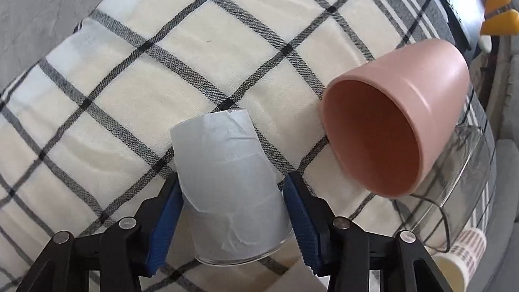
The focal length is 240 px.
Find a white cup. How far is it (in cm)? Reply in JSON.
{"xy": [240, 222], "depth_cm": 9.2}
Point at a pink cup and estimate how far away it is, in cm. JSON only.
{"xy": [369, 137], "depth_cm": 12.7}
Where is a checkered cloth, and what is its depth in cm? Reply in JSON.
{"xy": [257, 4], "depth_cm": 14.3}
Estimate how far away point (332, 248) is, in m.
0.067
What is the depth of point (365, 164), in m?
0.128
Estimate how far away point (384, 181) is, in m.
0.112
